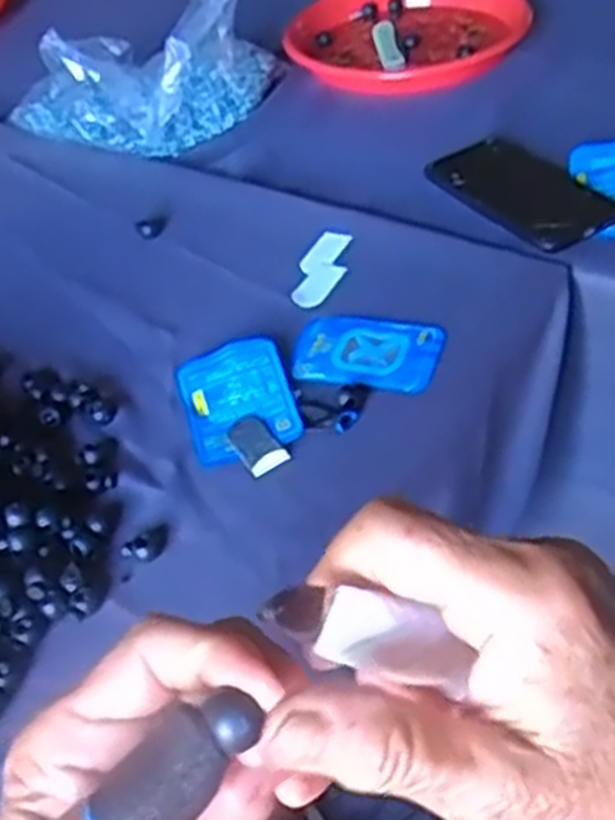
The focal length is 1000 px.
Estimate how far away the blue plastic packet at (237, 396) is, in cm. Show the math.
Edges: (254, 336), (286, 445)
Physical span ≈ 7.1 cm
Apparent span = √((286 − 254)² + (445 − 336)²) = 114 px
Distance = focal length × physical span / apparent span = 1000 × 7.1 / 114 = 62.3 cm
